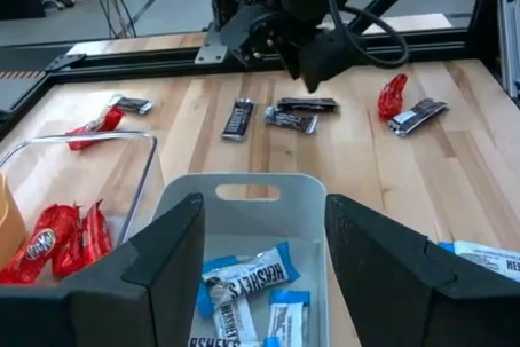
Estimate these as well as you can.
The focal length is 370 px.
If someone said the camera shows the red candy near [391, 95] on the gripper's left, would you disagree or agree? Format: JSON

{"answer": "disagree"}

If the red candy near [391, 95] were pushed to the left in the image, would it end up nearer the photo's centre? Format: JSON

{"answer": "yes"}

